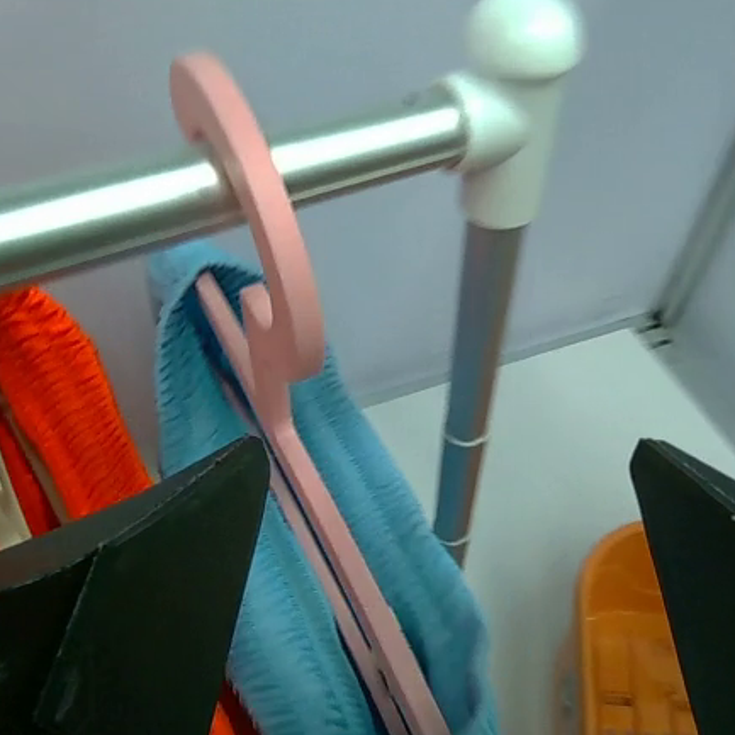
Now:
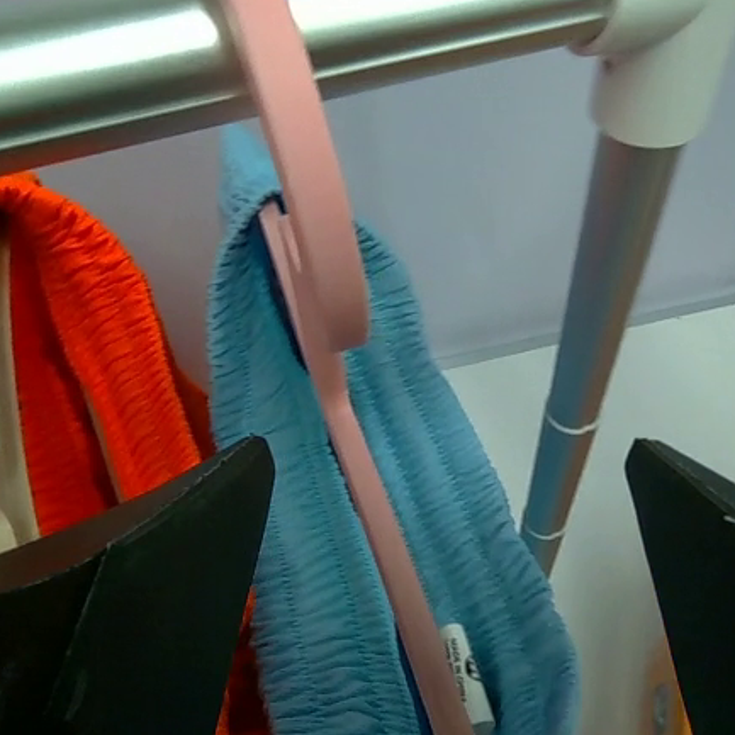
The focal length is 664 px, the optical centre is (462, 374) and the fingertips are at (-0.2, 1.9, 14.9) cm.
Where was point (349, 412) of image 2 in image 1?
[294, 435]
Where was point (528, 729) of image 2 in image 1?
[453, 677]
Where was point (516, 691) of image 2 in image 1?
[441, 652]
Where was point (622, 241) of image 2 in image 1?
[488, 296]
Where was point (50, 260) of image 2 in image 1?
out of view
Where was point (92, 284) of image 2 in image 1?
[41, 350]
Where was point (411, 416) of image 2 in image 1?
[333, 444]
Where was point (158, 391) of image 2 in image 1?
[112, 438]
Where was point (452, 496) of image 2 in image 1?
[373, 507]
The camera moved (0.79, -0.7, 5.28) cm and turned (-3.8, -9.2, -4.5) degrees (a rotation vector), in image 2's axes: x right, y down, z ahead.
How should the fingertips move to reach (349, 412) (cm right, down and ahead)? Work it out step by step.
In image 1: (294, 435)
Lens distortion: small
Corrected for the turn = (294, 435) rotated by (3.8, 9.2, 4.5) degrees = (402, 381)
Parallax in x = 402 − 349 = 53 px
Pixels from centre = 402 − 462 = -60 px
Depth = (focal length × move right − pixels from centre × move ahead) / parallax = (664 × 0.79 − (-60) × 5.28) / 53 = (524.56 − (-316.8)) / 53 = 841.36 / 53 = 15.9 cm
Right of the camera = (x − centre x) × depth / focal length = (349 − 462) × 15.9 / 664 = -2.7 cm
Down from the camera = (y − centre y) × depth / focal length = (412 − 374) × 15.9 / 664 = 0.9 cm
From the fingertips = (right, down, depth) − fingertips = (-2.7, 0.9, 15.9) − (-0.2, 1.9, 14.9) = (-2.5, -1.0, 1.0) cm
Between the fingers? maybe
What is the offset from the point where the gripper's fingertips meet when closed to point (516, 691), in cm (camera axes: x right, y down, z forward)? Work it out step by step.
In image 1: (441, 652)
Lens distortion: small
Corrected for the turn = (441, 652) rotated by (3.8, 9.2, 4.5) degrees = (527, 605)
Parallax in y = 605 − 691 = -86 px
Pixels from centre = 605 − 374 = 231 px
Depth = (focal length × move down − pixels from centre × move ahead) / parallax = (664 × (-0.7) − 231 × 5.28) / (-86) = (-464.8 − 1219.68) / (-86) = -1684.48 / (-86) = 19.6 cm
Right of the camera = (x − centre x) × depth / focal length = (516 − 462) × 19.6 / 664 = 1.6 cm
Down from the camera = (y − centre y) × depth / focal length = (691 − 374) × 19.6 / 664 = 9.4 cm
From the fingertips = (right, down, depth) − fingertips = (1.6, 9.4, 19.6) − (-0.2, 1.9, 14.9) = (1.8, 7.5, 4.7) cm
Between the fingers? no
